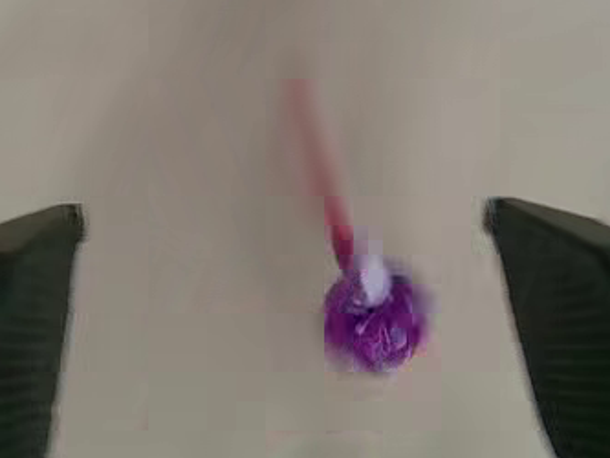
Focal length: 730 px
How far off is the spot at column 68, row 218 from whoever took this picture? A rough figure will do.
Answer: Approx. 0.09 m.
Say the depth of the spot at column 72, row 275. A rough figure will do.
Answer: Approx. 0.09 m.
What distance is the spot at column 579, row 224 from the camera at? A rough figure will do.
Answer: Approx. 0.09 m.
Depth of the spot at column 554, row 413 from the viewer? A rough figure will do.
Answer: Approx. 0.09 m.
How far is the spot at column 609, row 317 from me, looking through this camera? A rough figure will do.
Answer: Approx. 0.07 m.
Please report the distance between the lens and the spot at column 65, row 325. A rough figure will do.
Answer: Approx. 0.09 m.
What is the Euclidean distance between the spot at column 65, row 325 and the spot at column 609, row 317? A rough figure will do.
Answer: Approx. 0.06 m.
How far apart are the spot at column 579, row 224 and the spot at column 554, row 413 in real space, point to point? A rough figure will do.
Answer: Approx. 0.02 m.
